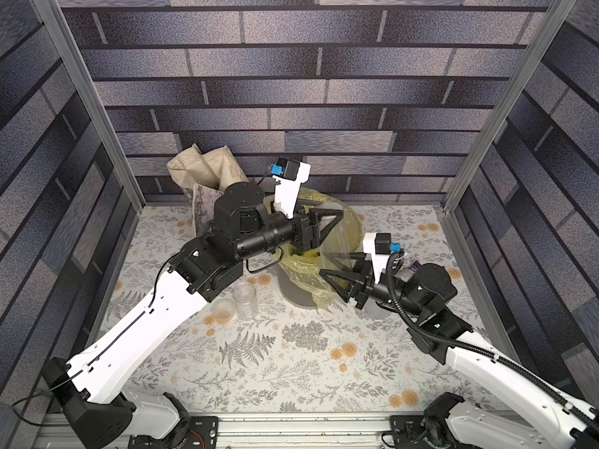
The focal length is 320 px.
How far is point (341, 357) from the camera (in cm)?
87.3
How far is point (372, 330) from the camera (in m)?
0.923
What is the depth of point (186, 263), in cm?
45.9
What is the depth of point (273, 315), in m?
0.951
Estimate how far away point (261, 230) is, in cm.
50.5
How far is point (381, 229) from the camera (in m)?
1.163
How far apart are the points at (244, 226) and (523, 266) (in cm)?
85.3
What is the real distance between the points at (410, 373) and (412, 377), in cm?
0.9
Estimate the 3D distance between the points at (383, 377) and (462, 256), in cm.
53.8
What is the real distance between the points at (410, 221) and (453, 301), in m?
0.332
